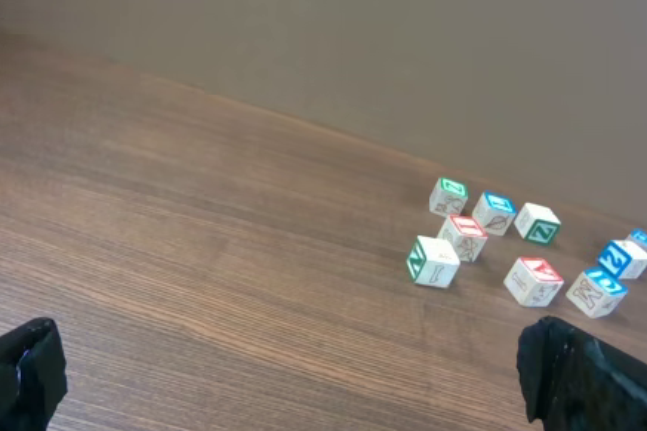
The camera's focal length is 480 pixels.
claw tip to the white cube at 533,282 distance: 373 mm.
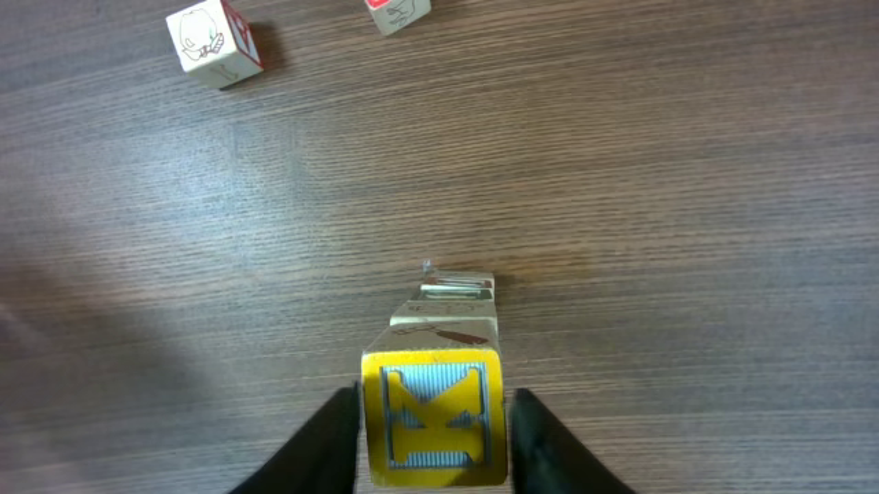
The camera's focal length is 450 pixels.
claw tip to the white cube at 209,28 distance: 223 mm.
